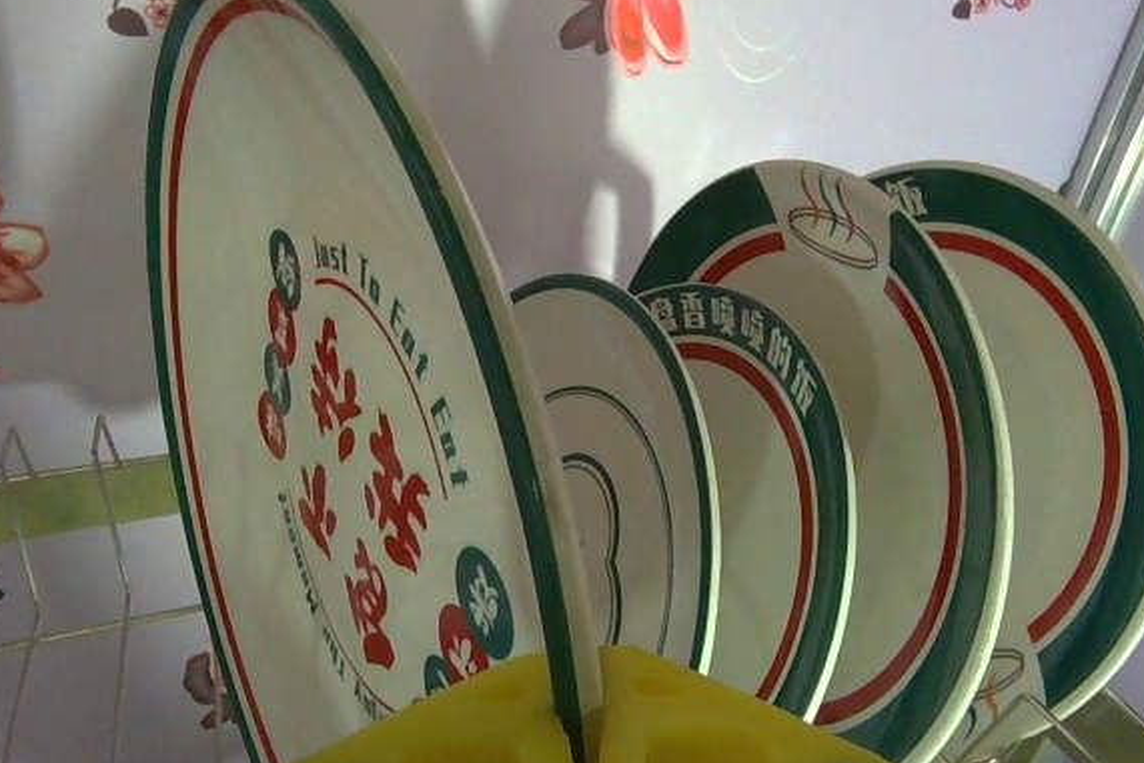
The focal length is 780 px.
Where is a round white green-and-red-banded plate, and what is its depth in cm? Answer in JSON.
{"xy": [810, 239], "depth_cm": 24.0}
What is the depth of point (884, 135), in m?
0.486
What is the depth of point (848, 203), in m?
0.213
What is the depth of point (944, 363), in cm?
19.0
